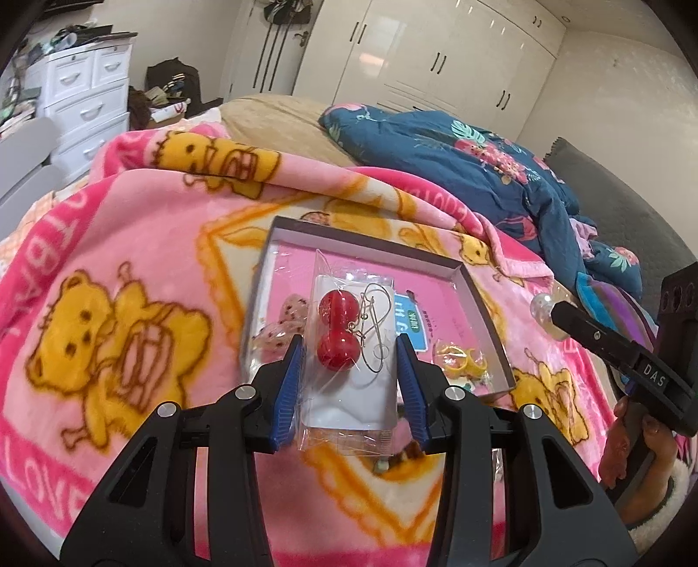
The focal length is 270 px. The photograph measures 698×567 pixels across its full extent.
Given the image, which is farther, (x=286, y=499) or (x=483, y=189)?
(x=483, y=189)

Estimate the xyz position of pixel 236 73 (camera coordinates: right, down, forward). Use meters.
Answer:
(-1.323, -2.415, 2.279)

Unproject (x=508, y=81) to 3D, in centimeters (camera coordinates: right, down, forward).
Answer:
(163.2, -200.8, 182.3)

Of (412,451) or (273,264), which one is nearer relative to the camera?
(412,451)

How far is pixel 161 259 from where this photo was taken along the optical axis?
25.9 centimetres

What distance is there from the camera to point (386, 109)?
7.291ft

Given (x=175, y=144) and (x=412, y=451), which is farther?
(x=175, y=144)

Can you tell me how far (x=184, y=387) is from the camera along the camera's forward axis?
0.605 ft

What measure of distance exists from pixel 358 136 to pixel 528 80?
2.71 metres

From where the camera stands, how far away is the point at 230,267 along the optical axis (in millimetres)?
294

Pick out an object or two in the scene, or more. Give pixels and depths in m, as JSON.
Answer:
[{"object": "blanket", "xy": [131, 262], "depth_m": 0.239}, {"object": "shallow grey box", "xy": [371, 249], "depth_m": 0.383}, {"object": "blue floral duvet", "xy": [480, 175], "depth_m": 0.563}]

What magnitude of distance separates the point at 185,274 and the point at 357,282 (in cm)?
22.7

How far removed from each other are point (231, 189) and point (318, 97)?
2.35 meters

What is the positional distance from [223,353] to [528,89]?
3306 millimetres

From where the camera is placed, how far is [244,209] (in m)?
0.38

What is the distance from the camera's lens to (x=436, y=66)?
1858 mm

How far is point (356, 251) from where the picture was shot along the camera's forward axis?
1.252 ft

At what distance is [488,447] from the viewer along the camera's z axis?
51 millimetres
